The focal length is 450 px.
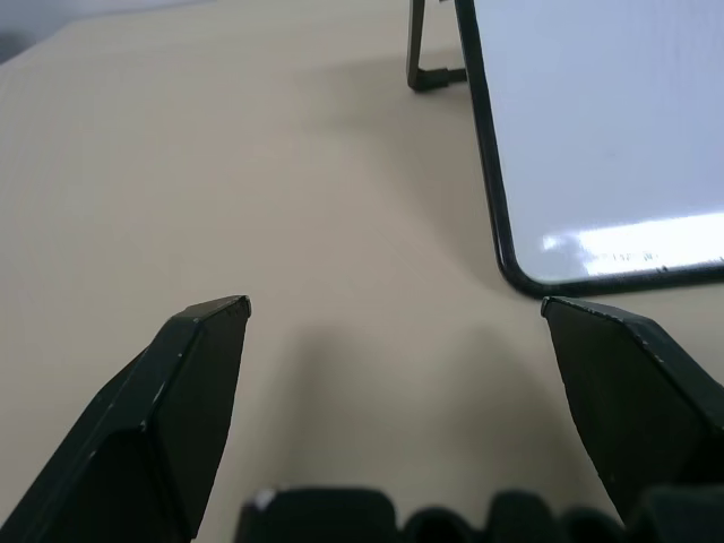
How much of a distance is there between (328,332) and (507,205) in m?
0.066

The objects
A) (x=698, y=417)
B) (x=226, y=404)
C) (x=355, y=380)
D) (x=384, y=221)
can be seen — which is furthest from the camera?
(x=384, y=221)

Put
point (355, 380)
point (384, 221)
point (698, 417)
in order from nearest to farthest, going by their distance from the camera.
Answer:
point (698, 417)
point (355, 380)
point (384, 221)

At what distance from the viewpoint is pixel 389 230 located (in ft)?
0.527

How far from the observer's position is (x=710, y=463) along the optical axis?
2.32 inches

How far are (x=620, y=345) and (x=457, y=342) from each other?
53mm

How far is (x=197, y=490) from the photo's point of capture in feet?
0.231

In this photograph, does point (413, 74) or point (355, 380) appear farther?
point (413, 74)

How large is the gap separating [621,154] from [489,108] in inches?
1.69

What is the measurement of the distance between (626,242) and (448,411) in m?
0.073

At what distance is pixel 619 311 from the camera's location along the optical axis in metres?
0.082

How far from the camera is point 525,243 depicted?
132 mm

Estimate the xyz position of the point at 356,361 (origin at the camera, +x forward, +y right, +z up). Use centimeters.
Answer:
(12.2, -0.1, -2.4)

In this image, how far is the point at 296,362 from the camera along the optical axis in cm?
12.2

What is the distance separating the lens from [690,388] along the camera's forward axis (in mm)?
63

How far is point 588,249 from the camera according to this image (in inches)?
5.09

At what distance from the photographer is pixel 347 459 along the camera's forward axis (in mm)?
101

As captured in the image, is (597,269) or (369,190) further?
(369,190)

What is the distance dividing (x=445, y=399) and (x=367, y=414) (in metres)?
0.020

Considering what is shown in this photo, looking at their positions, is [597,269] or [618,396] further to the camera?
[597,269]

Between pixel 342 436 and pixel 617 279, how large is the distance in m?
0.089

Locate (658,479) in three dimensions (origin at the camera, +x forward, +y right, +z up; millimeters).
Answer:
(65, 44, -30)

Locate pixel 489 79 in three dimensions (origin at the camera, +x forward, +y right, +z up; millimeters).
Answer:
(148, 43, 65)
